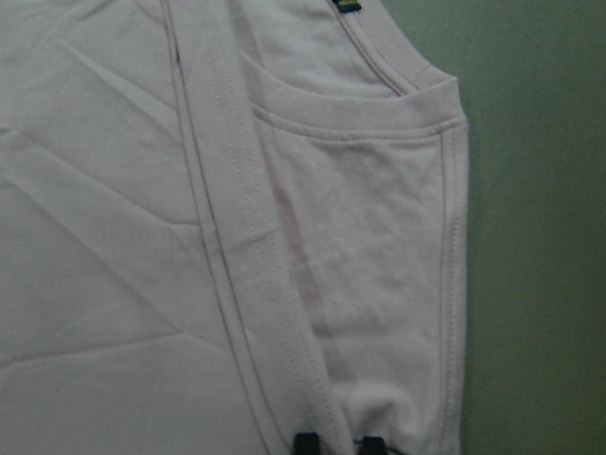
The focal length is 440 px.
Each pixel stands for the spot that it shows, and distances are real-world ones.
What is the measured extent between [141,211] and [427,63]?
138 millimetres

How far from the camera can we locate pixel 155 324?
0.516ft

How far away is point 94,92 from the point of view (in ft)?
0.59

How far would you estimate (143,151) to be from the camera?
6.88 inches

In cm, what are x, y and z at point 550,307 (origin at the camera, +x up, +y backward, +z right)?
(-3.2, -16.9, 9.5)

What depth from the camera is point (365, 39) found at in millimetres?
196

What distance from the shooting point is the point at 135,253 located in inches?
6.44

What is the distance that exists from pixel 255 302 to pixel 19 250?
3.51 inches

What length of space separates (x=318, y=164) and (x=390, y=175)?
30mm

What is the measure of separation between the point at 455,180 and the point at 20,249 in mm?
171

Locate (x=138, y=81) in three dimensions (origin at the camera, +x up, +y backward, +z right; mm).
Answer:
(60, -183, -69)

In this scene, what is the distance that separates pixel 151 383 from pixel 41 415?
3.7cm

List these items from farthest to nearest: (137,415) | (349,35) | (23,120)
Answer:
(349,35), (23,120), (137,415)

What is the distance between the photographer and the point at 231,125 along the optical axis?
0.18 metres

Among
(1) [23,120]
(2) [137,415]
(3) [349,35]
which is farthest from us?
(3) [349,35]

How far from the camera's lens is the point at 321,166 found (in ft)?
0.59

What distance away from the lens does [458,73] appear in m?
0.20

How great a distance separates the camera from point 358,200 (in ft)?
0.58

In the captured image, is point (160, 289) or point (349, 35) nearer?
point (160, 289)

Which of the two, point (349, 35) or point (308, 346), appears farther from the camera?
point (349, 35)

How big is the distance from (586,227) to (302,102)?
12.8cm

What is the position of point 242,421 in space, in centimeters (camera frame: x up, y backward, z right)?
(-6.7, -15.1, -2.1)
